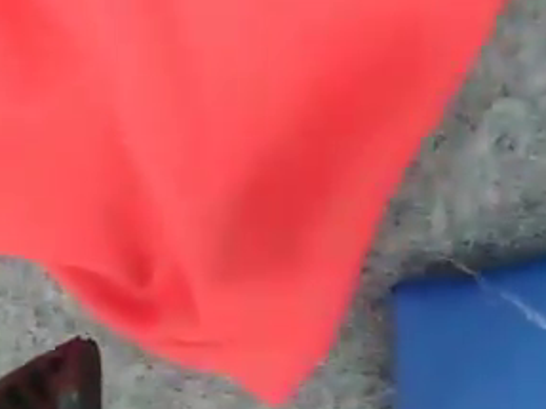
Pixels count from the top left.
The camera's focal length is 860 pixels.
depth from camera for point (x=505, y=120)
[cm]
17.8 cm

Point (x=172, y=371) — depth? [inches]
8.0 in

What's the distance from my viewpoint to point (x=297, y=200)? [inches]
6.3 in

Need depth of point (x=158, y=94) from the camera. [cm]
14.9 cm

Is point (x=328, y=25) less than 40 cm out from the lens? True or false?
true

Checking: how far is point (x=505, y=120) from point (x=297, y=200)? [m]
0.047 m

